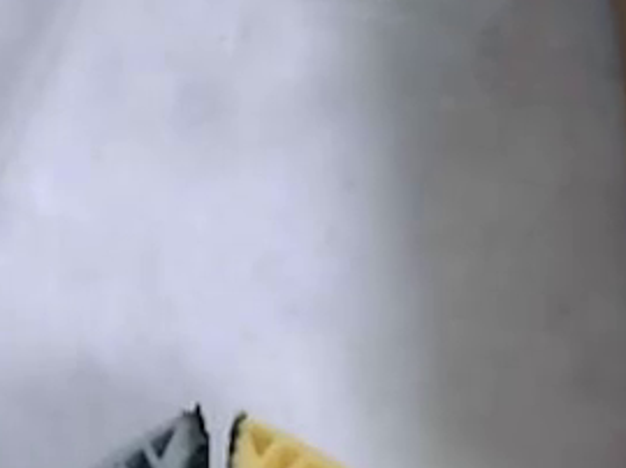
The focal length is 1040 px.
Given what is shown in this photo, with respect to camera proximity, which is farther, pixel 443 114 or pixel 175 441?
pixel 443 114

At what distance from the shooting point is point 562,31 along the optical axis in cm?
15.5

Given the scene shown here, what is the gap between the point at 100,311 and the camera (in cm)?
15.4

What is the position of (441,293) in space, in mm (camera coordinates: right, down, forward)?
(18, 9, 151)

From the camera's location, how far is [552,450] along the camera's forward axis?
146 millimetres

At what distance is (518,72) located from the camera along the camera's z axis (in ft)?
0.51

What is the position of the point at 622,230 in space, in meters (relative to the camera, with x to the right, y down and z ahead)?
(0.044, 0.000, 0.150)

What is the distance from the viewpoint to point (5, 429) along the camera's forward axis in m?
0.15

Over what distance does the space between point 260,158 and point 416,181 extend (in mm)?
23

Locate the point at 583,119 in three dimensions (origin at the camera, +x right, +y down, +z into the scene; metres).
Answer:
(0.039, -0.017, 0.153)

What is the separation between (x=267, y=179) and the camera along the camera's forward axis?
15.5cm

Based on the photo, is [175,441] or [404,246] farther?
[404,246]

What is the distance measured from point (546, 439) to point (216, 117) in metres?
0.07

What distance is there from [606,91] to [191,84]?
6.1 centimetres

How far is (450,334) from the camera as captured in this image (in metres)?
0.15

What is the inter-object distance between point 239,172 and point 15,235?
35 millimetres

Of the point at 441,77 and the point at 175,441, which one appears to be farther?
the point at 441,77

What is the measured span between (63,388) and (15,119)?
42 millimetres

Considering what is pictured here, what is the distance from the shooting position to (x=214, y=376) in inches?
5.94

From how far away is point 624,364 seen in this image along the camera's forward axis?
0.483 feet

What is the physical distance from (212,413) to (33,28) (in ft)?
0.21
